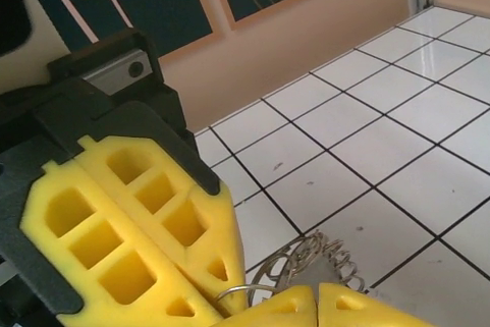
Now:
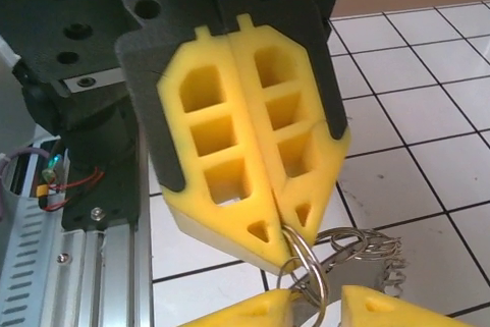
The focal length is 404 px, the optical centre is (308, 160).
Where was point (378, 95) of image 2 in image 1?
[330, 149]
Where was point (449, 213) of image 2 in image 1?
[441, 237]
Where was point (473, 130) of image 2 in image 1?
[432, 145]
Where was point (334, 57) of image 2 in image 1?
[276, 132]
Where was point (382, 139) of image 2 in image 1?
[348, 190]
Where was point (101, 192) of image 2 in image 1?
out of view
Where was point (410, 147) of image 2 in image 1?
[377, 187]
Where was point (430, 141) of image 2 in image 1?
[395, 172]
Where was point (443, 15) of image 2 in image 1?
[365, 52]
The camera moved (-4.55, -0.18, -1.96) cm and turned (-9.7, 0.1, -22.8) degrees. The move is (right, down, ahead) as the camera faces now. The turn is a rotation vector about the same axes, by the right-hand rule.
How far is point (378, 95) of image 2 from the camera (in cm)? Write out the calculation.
In image 1: (330, 149)
Lens distortion: small
With the camera's turn undone = (330, 149) rotated by (9.7, -0.1, 22.8) degrees = (346, 91)
Parallax in x = 346 − 378 = -32 px
Pixels from centre = 346 − 308 = 38 px
Depth = (focal length × move right − pixels from centre × move ahead) ÷ parallax = (404 × (-4.55) − 38 × (-1.96)) ÷ (-32) = (-1838.2 − (-74.48)) ÷ (-32) = -1763.72 ÷ (-32) = 55.1 cm
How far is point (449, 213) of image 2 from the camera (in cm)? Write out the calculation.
In image 1: (441, 237)
Lens distortion: small
With the camera's turn undone = (441, 237) rotated by (9.7, -0.1, 22.8) degrees = (411, 213)
Parallax in x = 411 − 449 = -38 px
Pixels from centre = 411 − 308 = 103 px
Depth = (focal length × move right − pixels from centre × move ahead) ÷ parallax = (404 × (-4.55) − 103 × (-1.96)) ÷ (-38) = (-1838.2 − (-201.88)) ÷ (-38) = -1636.32 ÷ (-38) = 43.1 cm
